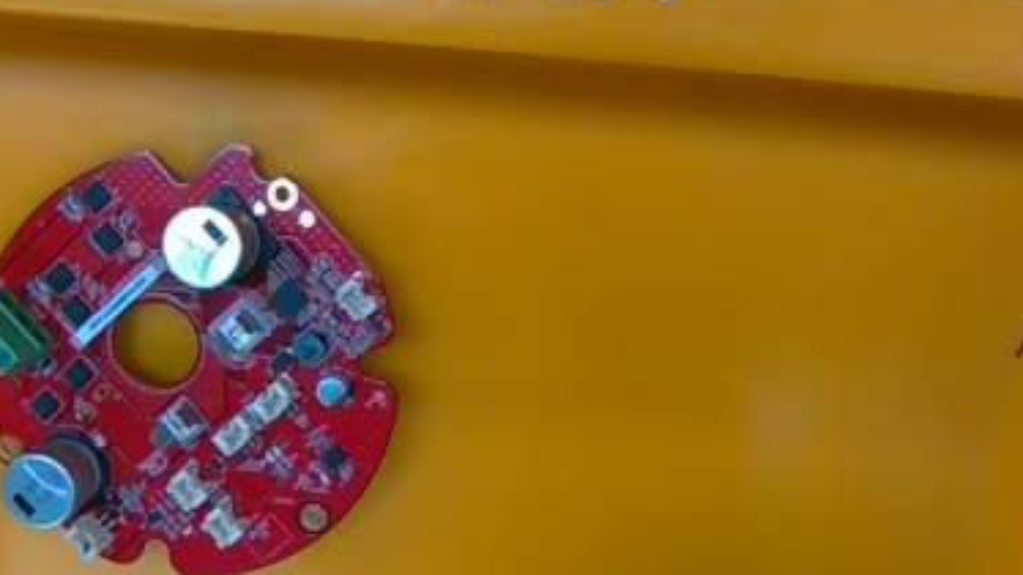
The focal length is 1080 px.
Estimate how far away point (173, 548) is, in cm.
23.9
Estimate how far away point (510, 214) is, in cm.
22.9
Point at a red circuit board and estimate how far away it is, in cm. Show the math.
Position in the image: (291, 480)
Opposite edges: (50, 201), (325, 531)
Apparent size = √((325 - 50)² + (531 - 201)²) = 430 px
True size ≈ 9.0 cm
Depth = focal length · true size / apparent size = 1080 · 9.0 / 430 = 22.6 cm
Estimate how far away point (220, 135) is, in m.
0.221
